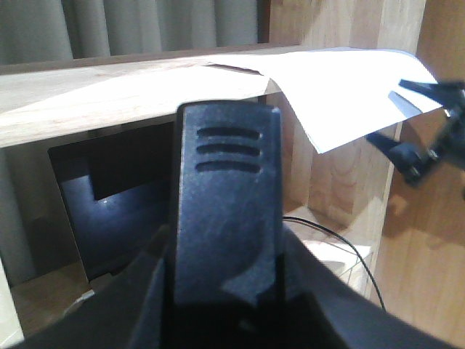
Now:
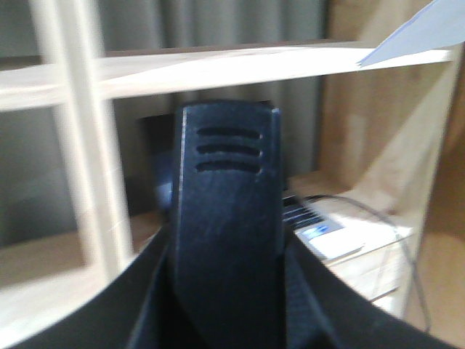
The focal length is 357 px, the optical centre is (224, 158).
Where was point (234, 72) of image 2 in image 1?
[175, 94]
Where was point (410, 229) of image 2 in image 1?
[370, 248]
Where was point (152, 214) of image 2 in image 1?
[75, 265]
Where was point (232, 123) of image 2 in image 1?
moved
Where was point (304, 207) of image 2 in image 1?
hidden
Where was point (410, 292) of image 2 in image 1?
hidden
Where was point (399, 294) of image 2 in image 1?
hidden
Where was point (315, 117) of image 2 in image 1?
hidden
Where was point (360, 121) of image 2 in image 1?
hidden
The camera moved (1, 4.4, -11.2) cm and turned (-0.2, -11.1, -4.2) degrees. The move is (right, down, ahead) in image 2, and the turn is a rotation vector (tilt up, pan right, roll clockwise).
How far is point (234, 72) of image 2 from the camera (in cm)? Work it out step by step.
Match in image 1: (175, 94)
Lens distortion: small
Corrected for the turn = (175, 94) rotated by (0.2, 11.1, 4.2) degrees = (249, 92)
Disparity in y = 92 - 72 = 20 px
Pixels from centre = 92 - 158 = -66 px
Depth = (focal length × move down - pixels from centre × move ahead) / disparity = (357 × 4.4 - (-66) × (-11.2)) / 20 = (1570.8 - 739.2) / 20 = 831.6 / 20 = 41.6 cm
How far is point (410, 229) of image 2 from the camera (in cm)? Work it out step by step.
Match in image 1: (370, 248)
Lens distortion: small
Corrected for the turn = (370, 248) rotated by (0.2, 11.1, 4.2) degrees = (451, 270)
Disparity in x = 451 - 410 = 41 px
Pixels from centre = 451 - 224 = 227 px
Depth = (focal length × move right - pixels from centre × move ahead) / disparity = (357 × 1 - 227 × (-11.2)) / 41 = (357 - (-2542.4)) / 41 = 2899.4 / 41 = 70.7 cm
